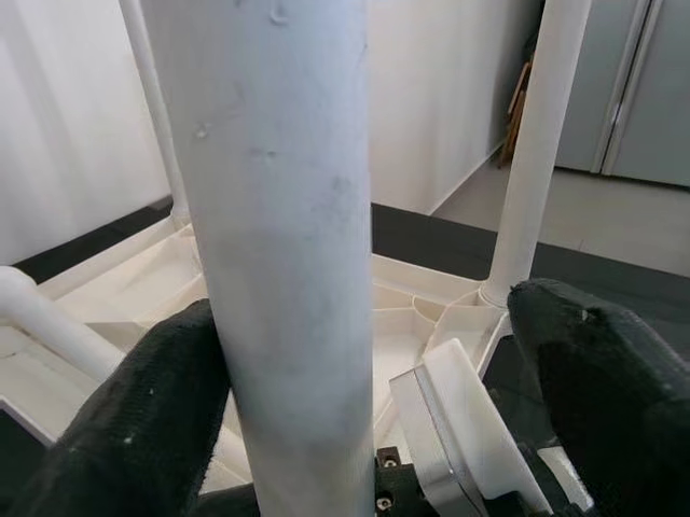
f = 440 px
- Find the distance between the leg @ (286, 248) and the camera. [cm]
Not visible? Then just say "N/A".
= 6.6
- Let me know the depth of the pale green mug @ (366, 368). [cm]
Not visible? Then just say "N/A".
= N/A
